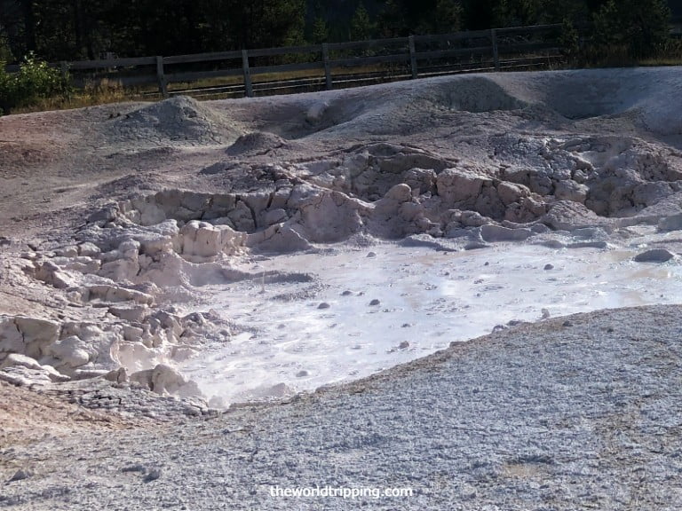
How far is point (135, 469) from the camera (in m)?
4.500
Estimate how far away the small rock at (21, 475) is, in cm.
460.5
